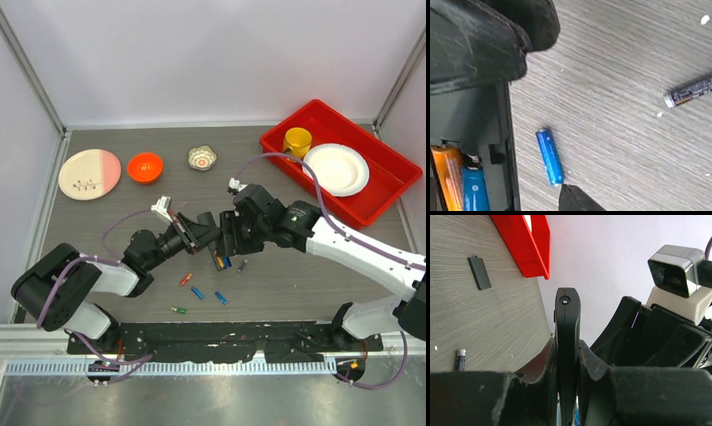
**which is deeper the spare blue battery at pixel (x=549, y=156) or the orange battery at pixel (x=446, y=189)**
spare blue battery

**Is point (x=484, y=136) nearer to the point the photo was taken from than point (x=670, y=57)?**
Yes.

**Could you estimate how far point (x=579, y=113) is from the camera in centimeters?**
29.9

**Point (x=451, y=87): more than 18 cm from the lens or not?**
No.

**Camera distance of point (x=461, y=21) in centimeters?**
10.5

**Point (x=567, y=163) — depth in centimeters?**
31.2

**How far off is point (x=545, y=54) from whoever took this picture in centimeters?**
29.4

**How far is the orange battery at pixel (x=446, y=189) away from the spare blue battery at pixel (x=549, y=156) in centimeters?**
15.8

